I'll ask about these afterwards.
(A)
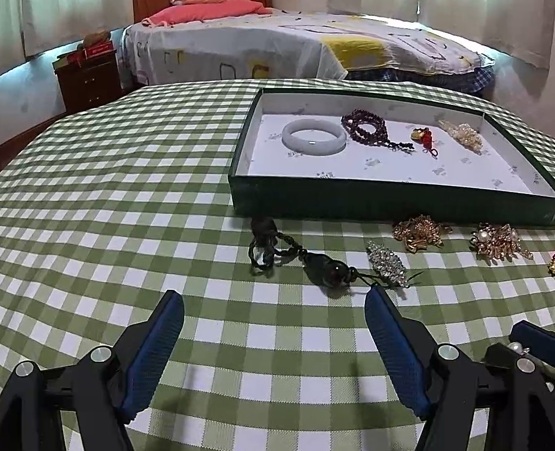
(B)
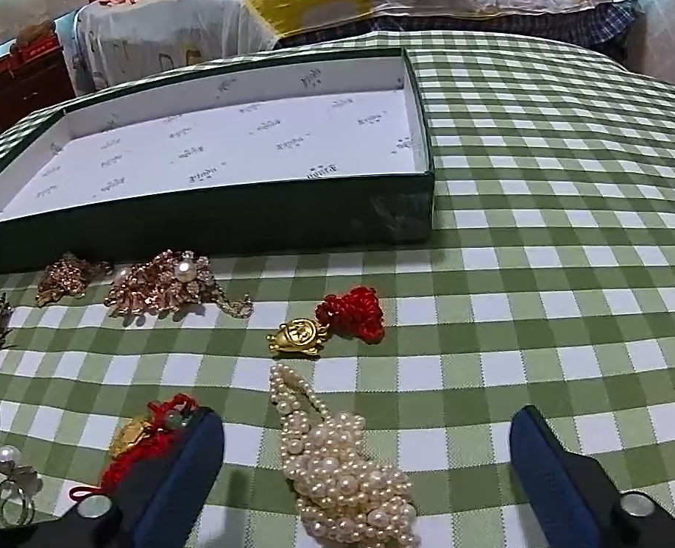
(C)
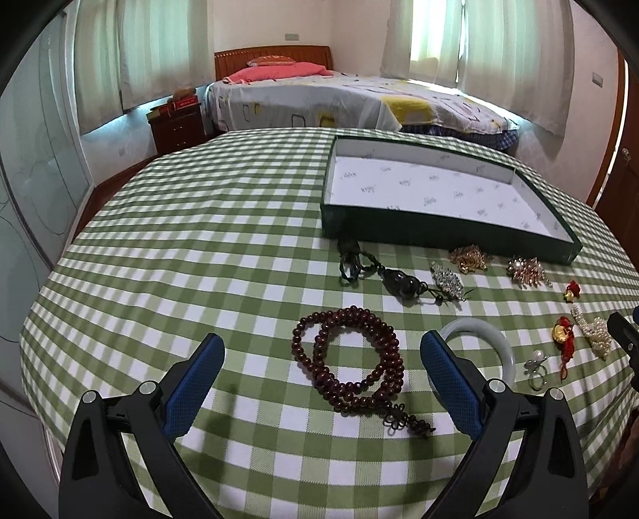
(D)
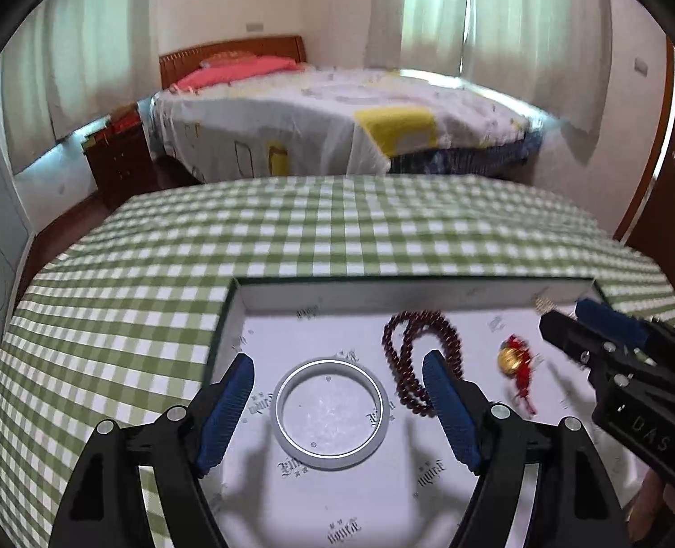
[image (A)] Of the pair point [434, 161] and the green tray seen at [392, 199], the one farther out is point [434, 161].
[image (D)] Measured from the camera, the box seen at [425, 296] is 18.9 centimeters away.
